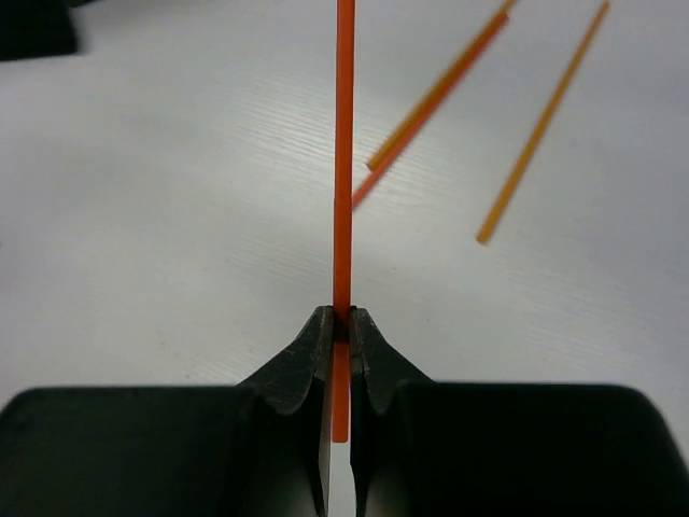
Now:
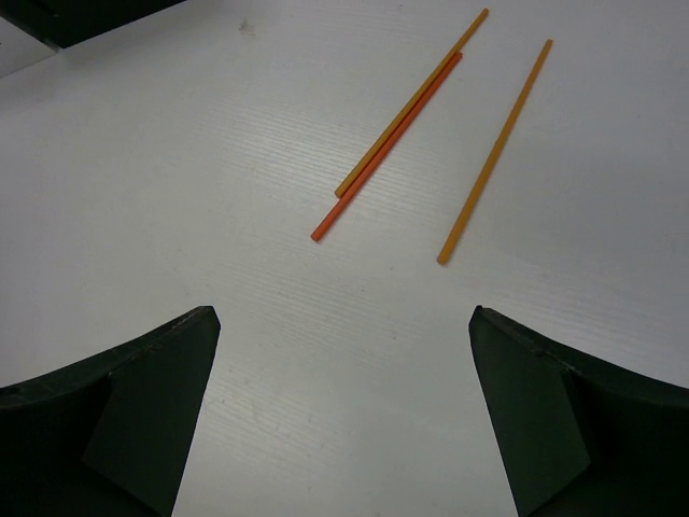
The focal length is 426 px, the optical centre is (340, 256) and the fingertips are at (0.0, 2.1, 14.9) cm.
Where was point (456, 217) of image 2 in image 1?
[497, 194]
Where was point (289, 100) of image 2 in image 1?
[317, 64]
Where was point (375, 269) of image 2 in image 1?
[408, 247]
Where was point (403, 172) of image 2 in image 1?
[440, 144]
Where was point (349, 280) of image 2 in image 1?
[380, 258]
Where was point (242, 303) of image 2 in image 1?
[266, 280]
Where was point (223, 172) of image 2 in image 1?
[245, 142]
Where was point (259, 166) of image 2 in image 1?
[285, 135]
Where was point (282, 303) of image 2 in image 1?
[308, 281]
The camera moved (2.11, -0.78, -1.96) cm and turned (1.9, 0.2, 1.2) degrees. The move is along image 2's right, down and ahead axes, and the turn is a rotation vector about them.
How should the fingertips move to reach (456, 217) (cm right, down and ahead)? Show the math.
Match in image 1: (497, 194)
Lens distortion: small
With the camera's turn undone = (497, 194) rotated by (-1.9, -0.2, -1.2) degrees = (493, 205)
Disparity in x = 493 - 456 = 37 px
Pixels from centre = 493 - 340 = 153 px
Depth = (focal length * move right - pixels from centre * move ahead) / disparity = (426 * 2.11 - 153 * (-1.96)) / 37 = (898.86 - (-299.88)) / 37 = 1198.74 / 37 = 32.4 cm
Right of the camera = (x - centre x) * depth / focal length = (456 - 340) * 32.4 / 426 = 8.8 cm
Down from the camera = (y - centre y) * depth / focal length = (217 - 256) * 32.4 / 426 = -3.0 cm
From the fingertips = (right, down, depth) - fingertips = (8.8, -3.0, 32.4) - (0.0, 2.1, 14.9) = (8.8, -5.1, 17.5) cm
Between the fingers? no
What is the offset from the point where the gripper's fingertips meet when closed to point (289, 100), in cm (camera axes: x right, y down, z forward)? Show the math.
Match in image 1: (317, 64)
Lens distortion: small
With the camera's turn undone = (317, 64) rotated by (-1.9, -0.2, -1.2) degrees = (312, 81)
Disparity in x = 312 - 289 = 23 px
Pixels from centre = 312 - 340 = -28 px
Depth = (focal length * move right - pixels from centre * move ahead) / disparity = (426 * 2.11 - (-28) * (-1.96)) / 23 = (898.86 - 54.88) / 23 = 843.98 / 23 = 36.7 cm
Right of the camera = (x - centre x) * depth / focal length = (289 - 340) * 36.7 / 426 = -4.4 cm
Down from the camera = (y - centre y) * depth / focal length = (100 - 256) * 36.7 / 426 = -13.4 cm
From the fingertips = (right, down, depth) - fingertips = (-4.4, -13.4, 36.7) - (0.0, 2.1, 14.9) = (-4.4, -15.5, 21.8) cm
Between the fingers? no
